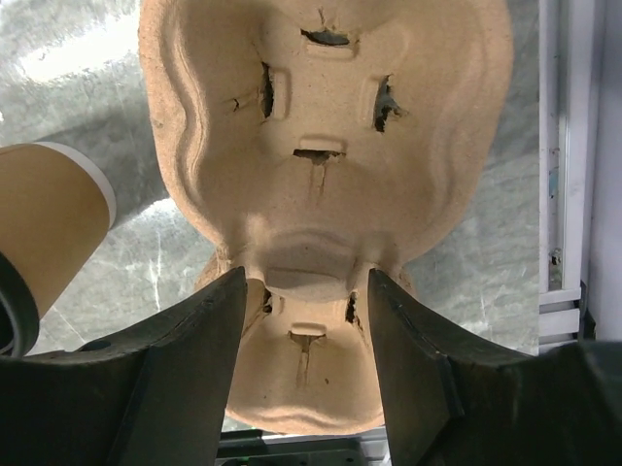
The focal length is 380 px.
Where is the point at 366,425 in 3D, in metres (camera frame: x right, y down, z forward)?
(0.025, 0.099, 0.193)

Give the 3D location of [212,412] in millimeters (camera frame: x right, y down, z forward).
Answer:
(-29, 49, 103)

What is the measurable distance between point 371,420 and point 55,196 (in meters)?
0.184

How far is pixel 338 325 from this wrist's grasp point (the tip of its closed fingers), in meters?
0.077

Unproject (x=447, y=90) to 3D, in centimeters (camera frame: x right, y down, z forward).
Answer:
(3.8, -4.2, 11.3)

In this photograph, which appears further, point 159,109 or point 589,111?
point 589,111

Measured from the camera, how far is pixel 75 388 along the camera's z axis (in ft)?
0.156

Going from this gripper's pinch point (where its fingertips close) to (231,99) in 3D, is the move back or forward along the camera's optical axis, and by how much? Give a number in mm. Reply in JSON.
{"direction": "back", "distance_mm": 20}

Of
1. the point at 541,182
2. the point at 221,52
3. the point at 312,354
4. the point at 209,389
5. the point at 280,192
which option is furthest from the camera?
the point at 312,354

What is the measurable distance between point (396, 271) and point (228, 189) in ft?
0.225

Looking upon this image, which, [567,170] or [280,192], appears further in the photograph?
[567,170]

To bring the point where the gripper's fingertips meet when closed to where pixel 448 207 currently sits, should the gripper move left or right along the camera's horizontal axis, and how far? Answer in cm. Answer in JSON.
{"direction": "right", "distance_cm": 4.9}

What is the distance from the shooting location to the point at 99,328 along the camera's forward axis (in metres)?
0.272

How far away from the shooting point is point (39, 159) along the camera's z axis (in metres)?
0.177

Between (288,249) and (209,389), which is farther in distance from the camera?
(288,249)

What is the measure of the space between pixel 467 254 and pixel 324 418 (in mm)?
118

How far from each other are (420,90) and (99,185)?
0.555 feet

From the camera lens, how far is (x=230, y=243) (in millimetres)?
142

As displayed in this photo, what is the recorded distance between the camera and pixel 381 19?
0.415 feet

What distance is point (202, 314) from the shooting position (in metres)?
0.096

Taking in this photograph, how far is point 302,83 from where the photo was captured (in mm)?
149

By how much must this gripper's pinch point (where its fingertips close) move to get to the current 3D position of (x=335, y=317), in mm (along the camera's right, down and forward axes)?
(15, 30, 63)

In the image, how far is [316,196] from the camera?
14.6 cm

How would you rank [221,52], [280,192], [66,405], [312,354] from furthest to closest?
1. [312,354]
2. [280,192]
3. [221,52]
4. [66,405]

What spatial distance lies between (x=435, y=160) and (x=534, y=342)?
0.186 metres

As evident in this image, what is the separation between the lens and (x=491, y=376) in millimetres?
44

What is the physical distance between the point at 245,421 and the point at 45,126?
18.7 cm
